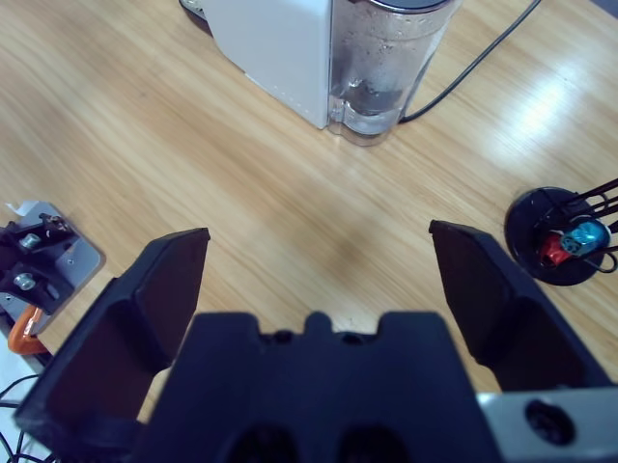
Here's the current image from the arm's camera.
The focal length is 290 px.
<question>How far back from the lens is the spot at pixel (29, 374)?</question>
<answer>~29.5 cm</answer>
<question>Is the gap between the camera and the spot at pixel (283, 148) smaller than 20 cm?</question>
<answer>No</answer>
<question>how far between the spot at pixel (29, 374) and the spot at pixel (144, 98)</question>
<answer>~34.0 cm</answer>
